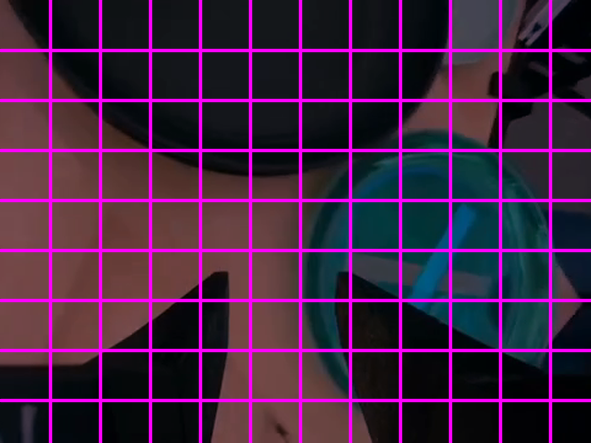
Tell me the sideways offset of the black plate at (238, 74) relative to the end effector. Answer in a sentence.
The lateral offset of the black plate at (238, 74) from the gripper fingertips is 17 millimeters to the left.
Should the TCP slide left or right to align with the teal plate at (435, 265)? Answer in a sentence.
The side of the gripper that the teal plate at (435, 265) is on is the right.
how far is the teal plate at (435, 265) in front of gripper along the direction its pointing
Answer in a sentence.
The gripper's remaining advance to be level with the teal plate at (435, 265) is 104 millimeters.
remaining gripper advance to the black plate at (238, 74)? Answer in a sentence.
Depth-wise, along the approach, the black plate at (238, 74) lies in front of the fingers by 101 millimeters.
